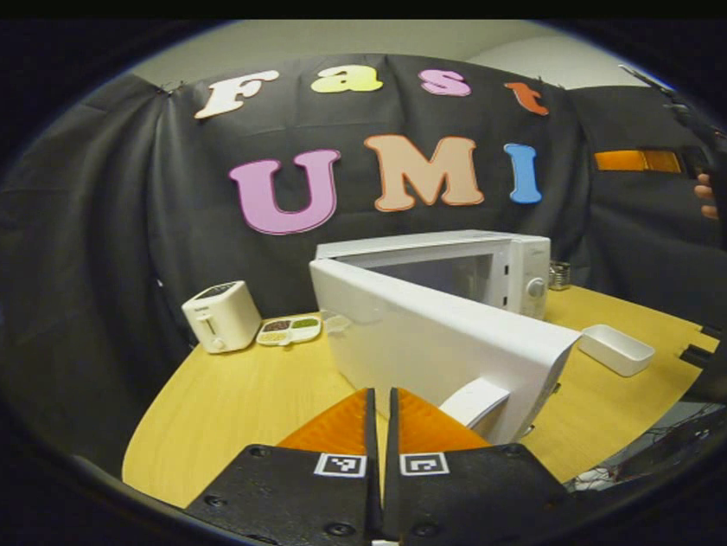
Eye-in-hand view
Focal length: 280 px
**Question:** Seen from the camera, which is farther off, the compartment dish seen at 290,330 or the spot at 282,271?
**Answer:** The spot at 282,271

**Question:** Seen from the camera, which is farther off, the can seen at 560,274 or the wooden table seen at 220,406?
**Answer:** The can

**Question:** Seen from the camera, which is farther off, the empty white tray seen at 615,349 or the curved handle seen at 474,401?
**Answer:** The empty white tray

